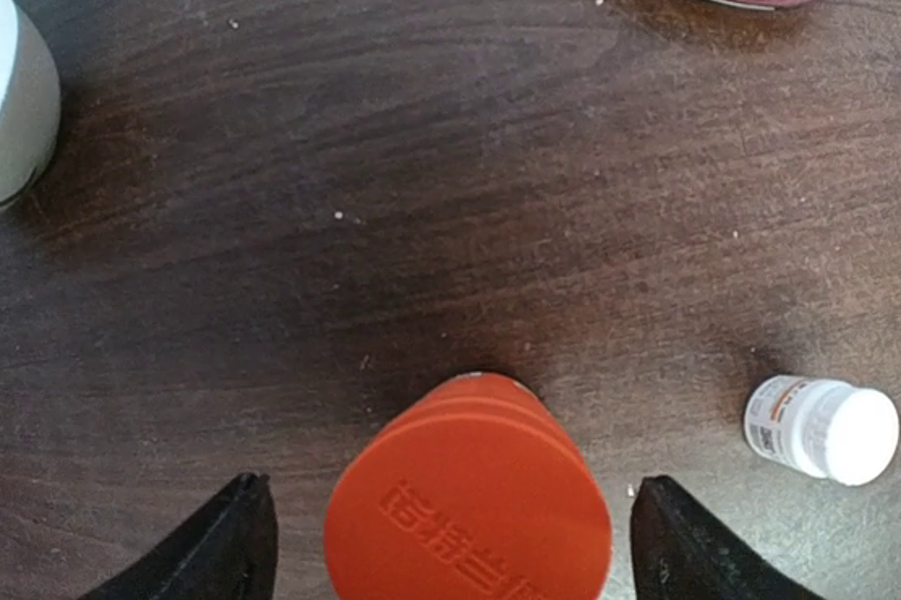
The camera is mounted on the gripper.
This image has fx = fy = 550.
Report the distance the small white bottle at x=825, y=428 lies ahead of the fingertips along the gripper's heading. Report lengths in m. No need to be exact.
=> 0.03
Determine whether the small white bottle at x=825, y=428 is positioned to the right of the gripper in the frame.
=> yes
